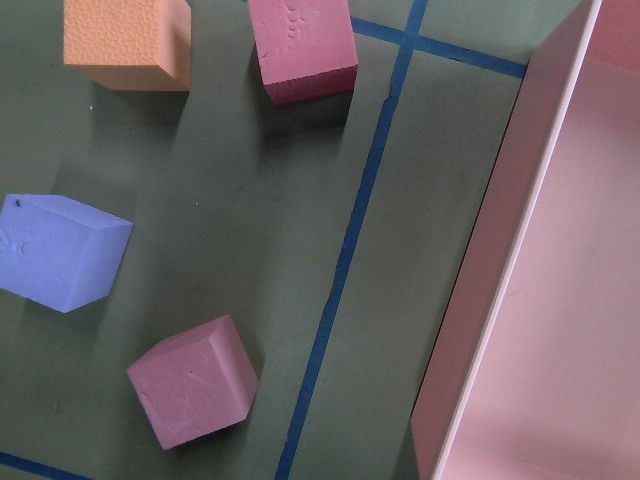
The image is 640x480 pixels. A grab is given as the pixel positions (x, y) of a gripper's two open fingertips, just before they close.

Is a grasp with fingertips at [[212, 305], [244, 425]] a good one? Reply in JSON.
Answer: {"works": true}

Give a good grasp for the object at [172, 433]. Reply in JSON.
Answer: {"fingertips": [[168, 327], [250, 418]]}

